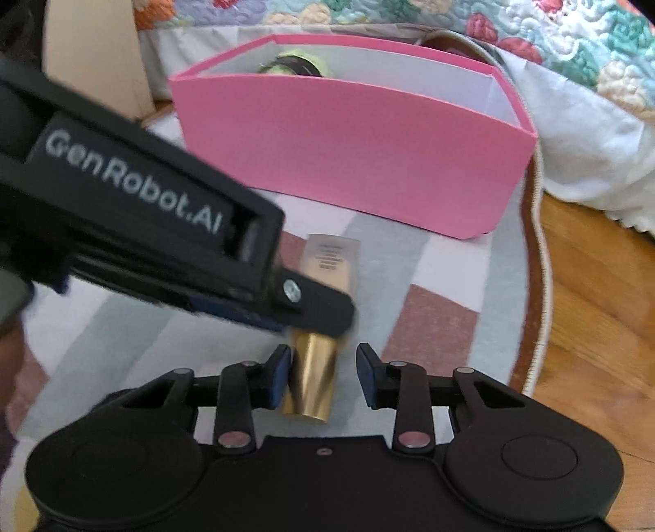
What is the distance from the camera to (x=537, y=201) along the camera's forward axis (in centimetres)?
26.6

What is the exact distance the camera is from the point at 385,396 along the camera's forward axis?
9.4 centimetres

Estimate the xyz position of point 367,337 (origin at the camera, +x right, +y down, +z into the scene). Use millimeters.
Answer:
(26, 34, 182)

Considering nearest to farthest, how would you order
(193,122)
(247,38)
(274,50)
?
(193,122) → (274,50) → (247,38)

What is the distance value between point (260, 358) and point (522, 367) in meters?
0.171

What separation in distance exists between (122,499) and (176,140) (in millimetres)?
388

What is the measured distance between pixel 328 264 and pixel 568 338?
0.670 feet

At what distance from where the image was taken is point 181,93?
7.53 inches

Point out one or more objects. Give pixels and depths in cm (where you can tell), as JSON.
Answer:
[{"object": "beige cabinet", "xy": [94, 61]}, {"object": "pink box", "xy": [348, 155], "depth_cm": 20.1}, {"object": "gold cap", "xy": [315, 376], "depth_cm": 11.9}]

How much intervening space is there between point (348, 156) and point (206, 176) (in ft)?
0.570

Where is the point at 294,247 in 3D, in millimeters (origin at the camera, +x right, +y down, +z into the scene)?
(-22, -25, 221)

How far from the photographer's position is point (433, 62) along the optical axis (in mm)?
264

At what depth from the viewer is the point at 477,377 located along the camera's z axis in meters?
0.083

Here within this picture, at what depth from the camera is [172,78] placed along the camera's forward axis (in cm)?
18.4

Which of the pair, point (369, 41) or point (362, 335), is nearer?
point (362, 335)

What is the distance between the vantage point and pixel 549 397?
15.9cm

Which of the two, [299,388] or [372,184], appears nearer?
[299,388]

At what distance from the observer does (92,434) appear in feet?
0.155
